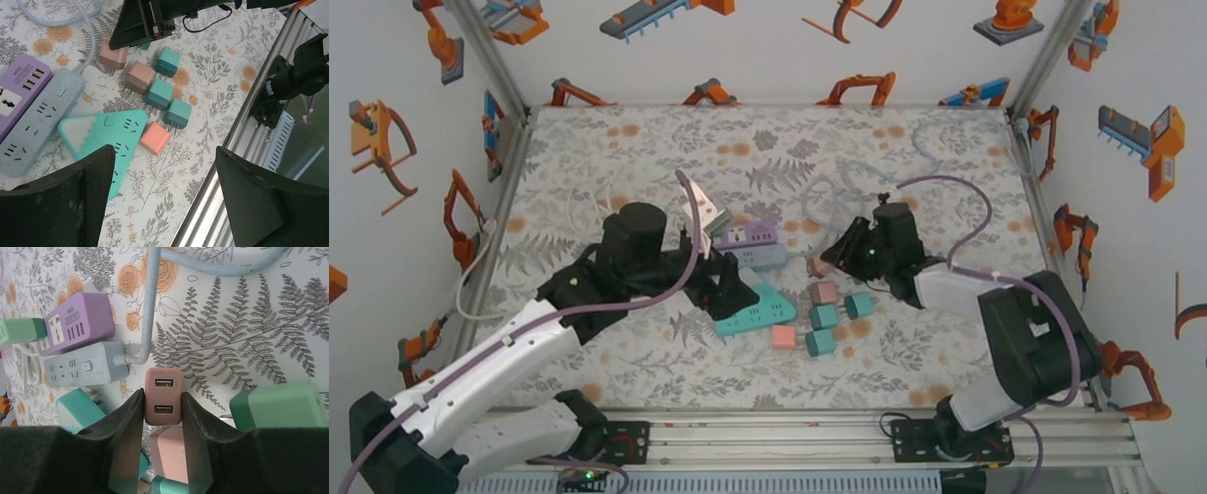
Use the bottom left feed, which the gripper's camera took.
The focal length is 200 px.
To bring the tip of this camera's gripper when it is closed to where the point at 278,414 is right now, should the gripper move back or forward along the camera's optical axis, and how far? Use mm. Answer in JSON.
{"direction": "back", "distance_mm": 41}

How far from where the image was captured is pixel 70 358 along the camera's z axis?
250 millimetres

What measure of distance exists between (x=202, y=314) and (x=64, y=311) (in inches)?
6.50

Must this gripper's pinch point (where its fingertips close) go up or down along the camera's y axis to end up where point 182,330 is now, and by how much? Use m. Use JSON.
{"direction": "up", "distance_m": 0.052}

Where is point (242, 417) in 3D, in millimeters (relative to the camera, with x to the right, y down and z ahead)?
(47, 29, 122)

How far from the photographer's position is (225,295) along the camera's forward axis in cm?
14.2

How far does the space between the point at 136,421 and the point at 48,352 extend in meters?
0.240

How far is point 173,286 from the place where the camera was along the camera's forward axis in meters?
0.168

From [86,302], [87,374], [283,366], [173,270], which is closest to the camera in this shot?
[283,366]

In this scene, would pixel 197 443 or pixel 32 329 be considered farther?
pixel 32 329

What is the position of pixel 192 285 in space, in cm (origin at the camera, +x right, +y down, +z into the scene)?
(2.1, -6.5, 15.6)

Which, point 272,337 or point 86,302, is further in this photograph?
point 86,302

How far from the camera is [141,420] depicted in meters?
0.125

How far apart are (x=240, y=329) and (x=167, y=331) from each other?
66 mm

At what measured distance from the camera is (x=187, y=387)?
0.587ft

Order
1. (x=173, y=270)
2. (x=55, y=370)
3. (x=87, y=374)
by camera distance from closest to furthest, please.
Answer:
(x=173, y=270)
(x=87, y=374)
(x=55, y=370)

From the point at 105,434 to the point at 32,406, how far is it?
0.522 meters

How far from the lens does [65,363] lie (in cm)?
26.2

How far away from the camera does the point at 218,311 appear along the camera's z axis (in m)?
0.147

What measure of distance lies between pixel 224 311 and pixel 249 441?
123mm

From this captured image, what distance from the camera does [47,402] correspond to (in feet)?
1.367

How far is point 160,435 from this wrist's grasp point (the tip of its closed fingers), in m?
0.048

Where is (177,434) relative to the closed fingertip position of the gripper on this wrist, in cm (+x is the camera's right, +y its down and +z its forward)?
(1.2, 3.6, 2.1)

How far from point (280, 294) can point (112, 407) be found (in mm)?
218

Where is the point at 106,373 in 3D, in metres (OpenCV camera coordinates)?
(-0.060, 0.003, 0.206)

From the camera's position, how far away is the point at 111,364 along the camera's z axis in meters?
0.206

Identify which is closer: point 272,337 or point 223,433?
point 223,433
